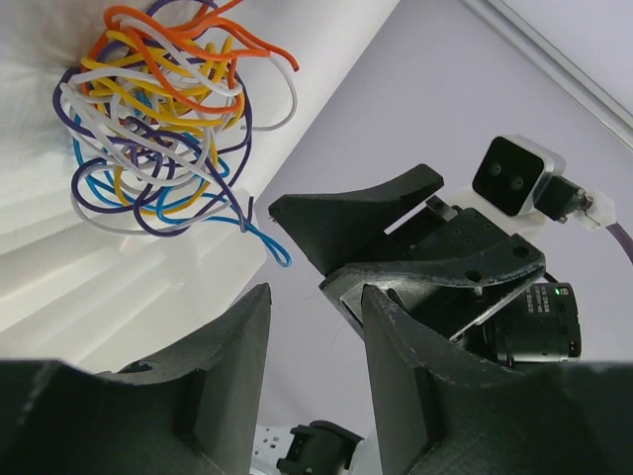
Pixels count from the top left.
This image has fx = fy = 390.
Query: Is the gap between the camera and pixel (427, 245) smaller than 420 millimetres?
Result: Yes
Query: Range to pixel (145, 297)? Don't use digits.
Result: Two hundred nine millimetres
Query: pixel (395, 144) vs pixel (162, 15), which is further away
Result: Pixel (395, 144)
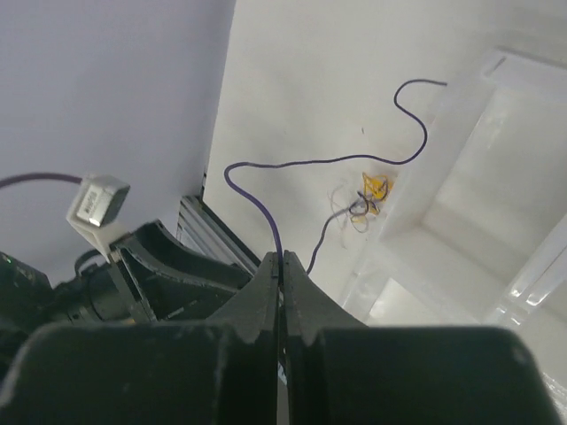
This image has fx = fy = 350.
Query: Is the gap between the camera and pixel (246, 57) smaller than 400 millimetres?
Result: No
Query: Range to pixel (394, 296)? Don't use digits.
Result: Three hundred ninety-eight millimetres
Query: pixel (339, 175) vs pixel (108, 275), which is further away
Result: Pixel (339, 175)
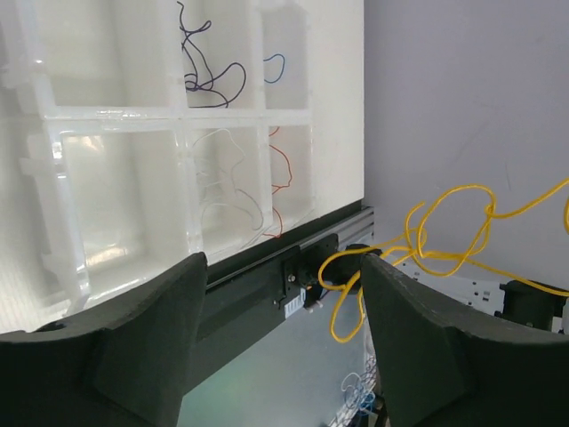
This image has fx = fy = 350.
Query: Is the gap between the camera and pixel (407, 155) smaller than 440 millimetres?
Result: No
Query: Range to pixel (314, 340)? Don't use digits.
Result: Seven hundred sixty-two millimetres
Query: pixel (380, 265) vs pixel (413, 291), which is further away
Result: Pixel (380, 265)
